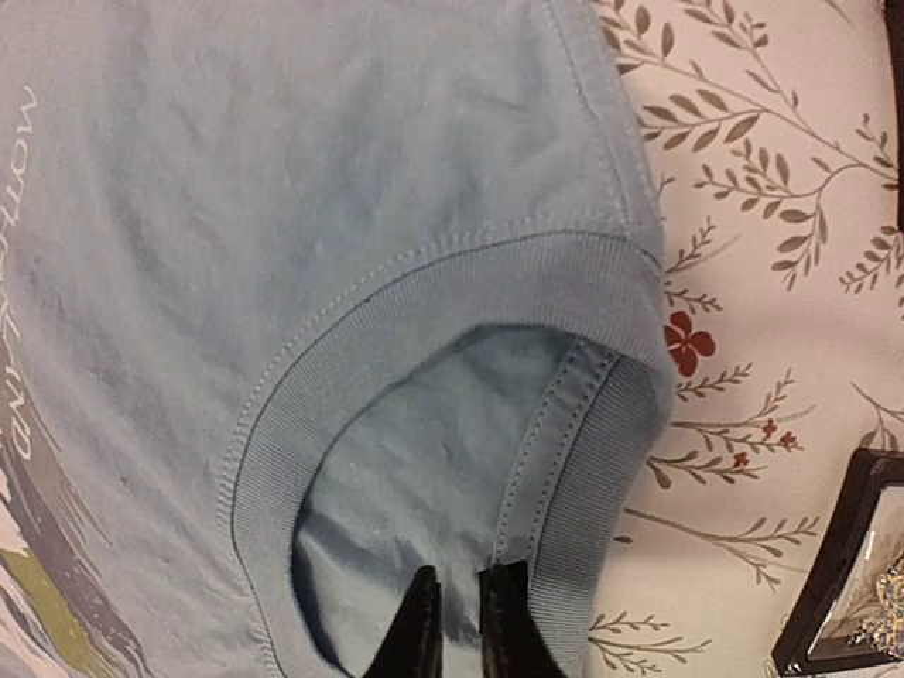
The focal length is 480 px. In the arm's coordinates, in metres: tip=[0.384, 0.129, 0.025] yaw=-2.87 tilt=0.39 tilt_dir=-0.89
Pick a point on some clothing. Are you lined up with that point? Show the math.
Clothing: at (341, 239)
Going straight down, the gripper lands at: (470, 548)
Error right in the picture ~ -0.028 m
Error up in the picture ~ 0.074 m
Picture right, in the arm's axes = (cos(yaw), sin(yaw)) = (cos(-2.87), sin(-2.87)) = (-0.963, -0.268)
Picture up, in the arm's axes = (-sin(yaw), cos(yaw)) = (0.268, -0.963)
Move = error right * picture right + error up * picture up = -0.028 * (-0.963, -0.268) + 0.074 * (0.268, -0.963) = (0.047, -0.064) m
New position = tip + move = (0.384, 0.129) + (0.047, -0.064) = (0.431, 0.065) m
Length of the move = sqrt(0.047**2 + (-0.064)**2) = 0.079 m
Lined up (within 0.02 m)? 0.079 >= 0.02, so no
